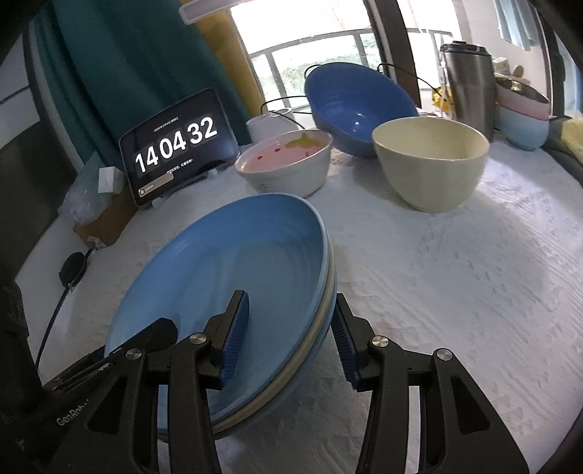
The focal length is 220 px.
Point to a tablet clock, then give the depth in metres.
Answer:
(175, 150), 0.385 metres

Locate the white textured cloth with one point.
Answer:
(455, 276)

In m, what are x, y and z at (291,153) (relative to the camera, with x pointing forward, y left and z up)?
(0.298, -0.004, 0.118)

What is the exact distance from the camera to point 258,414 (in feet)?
0.21

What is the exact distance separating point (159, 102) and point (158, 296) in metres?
0.45

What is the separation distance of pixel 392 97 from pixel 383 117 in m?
0.04

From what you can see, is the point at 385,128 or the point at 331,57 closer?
the point at 385,128

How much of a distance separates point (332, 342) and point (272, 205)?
0.365 feet

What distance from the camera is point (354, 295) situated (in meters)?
0.15

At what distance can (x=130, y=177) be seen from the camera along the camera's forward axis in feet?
1.25

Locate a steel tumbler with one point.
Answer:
(468, 87)

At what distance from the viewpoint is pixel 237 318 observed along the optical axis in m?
0.10

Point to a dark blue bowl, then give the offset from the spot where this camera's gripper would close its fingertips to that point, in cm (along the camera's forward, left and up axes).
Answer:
(356,106), offset (16.9, -10.6, 24.4)

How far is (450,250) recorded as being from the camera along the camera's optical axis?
0.15 metres

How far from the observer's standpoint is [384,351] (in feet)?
0.23

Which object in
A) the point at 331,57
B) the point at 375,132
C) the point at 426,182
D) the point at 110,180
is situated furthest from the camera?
the point at 331,57

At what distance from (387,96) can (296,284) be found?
31.5 centimetres

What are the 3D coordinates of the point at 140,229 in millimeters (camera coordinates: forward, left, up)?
(350, 276, 16)

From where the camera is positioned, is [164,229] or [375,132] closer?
[375,132]

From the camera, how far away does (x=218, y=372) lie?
65mm

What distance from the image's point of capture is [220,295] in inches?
6.18

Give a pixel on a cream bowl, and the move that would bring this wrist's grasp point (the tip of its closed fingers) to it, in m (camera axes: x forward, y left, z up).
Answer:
(429, 160), offset (0.003, -0.101, 0.093)
